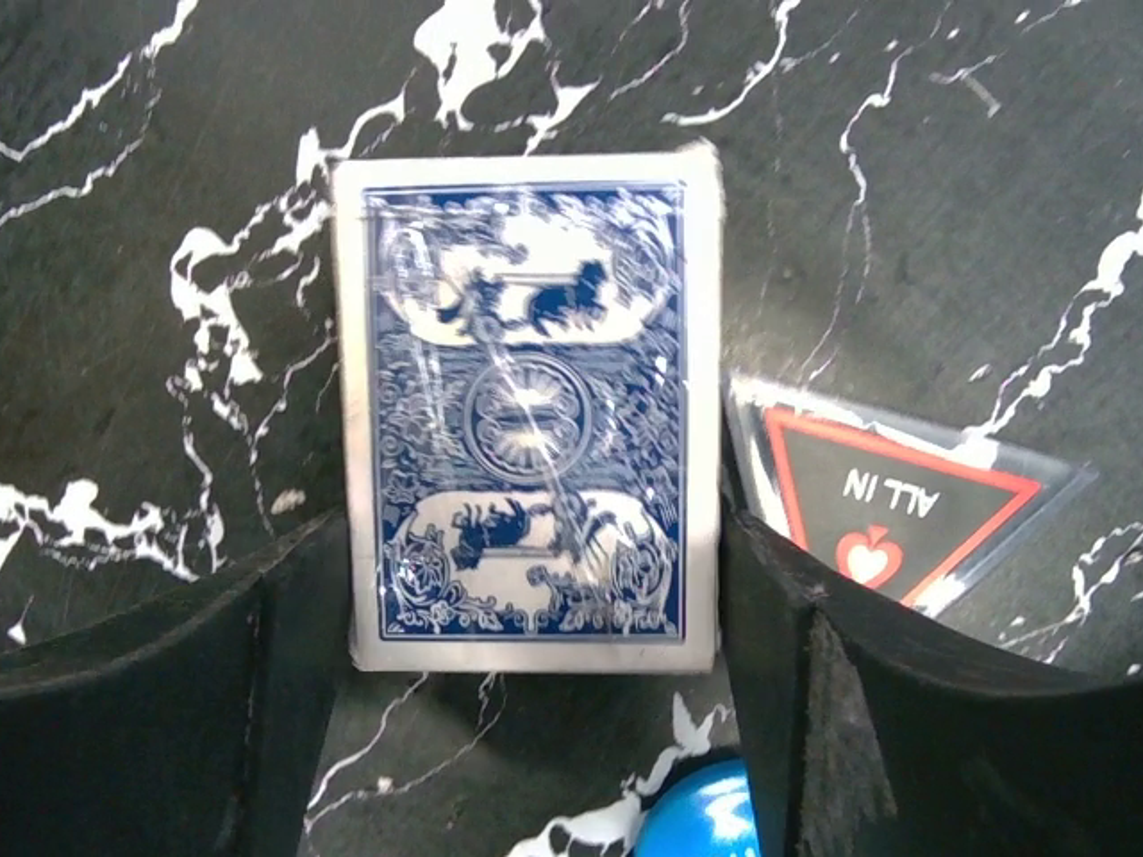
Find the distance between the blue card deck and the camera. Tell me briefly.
Somewhere near 0.120 m.

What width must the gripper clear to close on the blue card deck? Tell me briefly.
Roughly 0.060 m.

